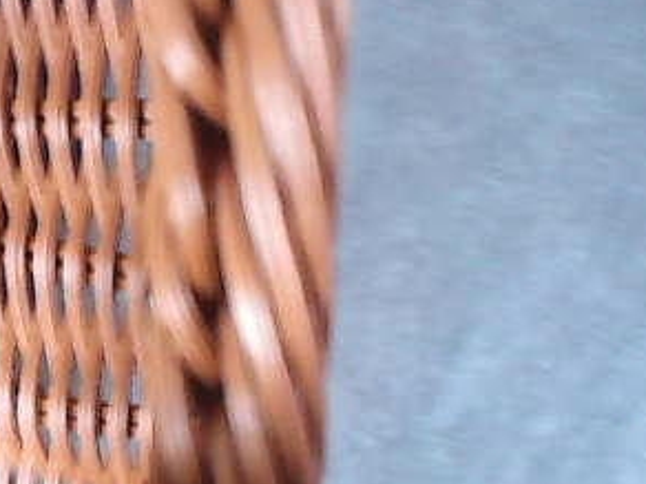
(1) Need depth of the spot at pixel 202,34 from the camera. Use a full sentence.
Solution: The spot at pixel 202,34 lies at roughly 82 millimetres from the camera.
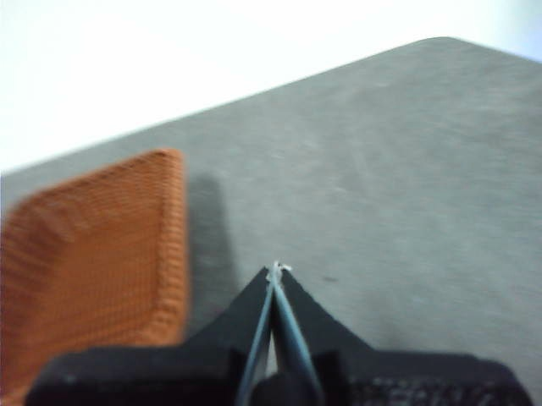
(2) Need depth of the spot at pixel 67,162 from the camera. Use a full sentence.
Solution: The spot at pixel 67,162 lies at roughly 668 millimetres from the camera.
